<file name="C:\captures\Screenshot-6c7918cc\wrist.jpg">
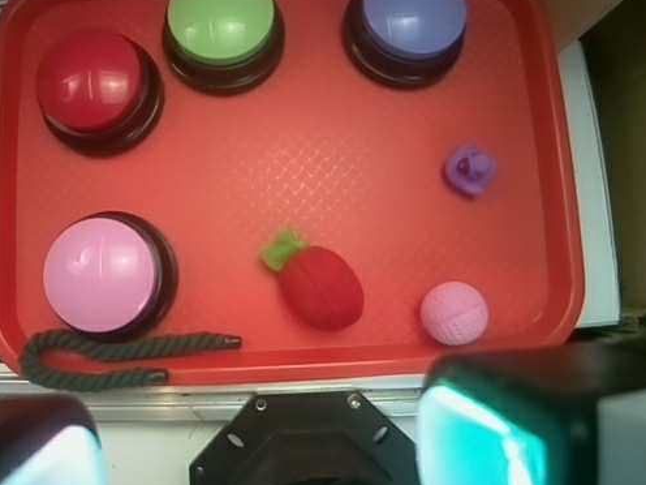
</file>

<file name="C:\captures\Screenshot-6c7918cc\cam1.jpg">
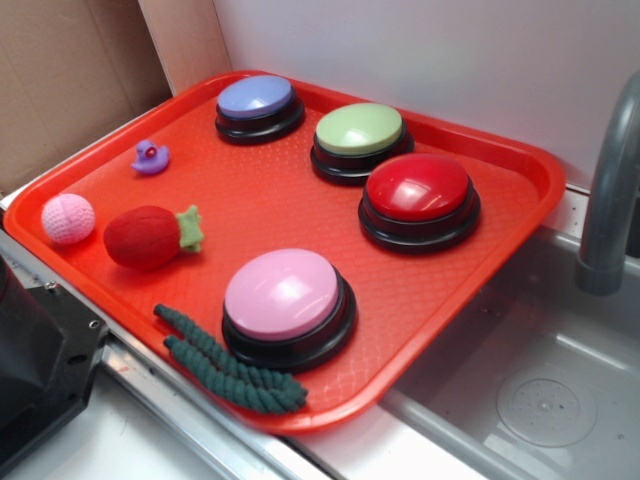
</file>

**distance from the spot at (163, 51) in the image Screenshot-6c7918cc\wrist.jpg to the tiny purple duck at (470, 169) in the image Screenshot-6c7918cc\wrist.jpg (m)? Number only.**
0.231

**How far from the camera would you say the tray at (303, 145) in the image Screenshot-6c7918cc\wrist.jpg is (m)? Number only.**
0.311

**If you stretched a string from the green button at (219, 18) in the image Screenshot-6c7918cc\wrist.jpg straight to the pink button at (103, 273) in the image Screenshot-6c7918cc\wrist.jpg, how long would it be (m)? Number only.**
0.180

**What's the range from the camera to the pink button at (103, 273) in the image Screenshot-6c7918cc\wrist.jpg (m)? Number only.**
0.249

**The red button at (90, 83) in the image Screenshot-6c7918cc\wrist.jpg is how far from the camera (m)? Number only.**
0.260

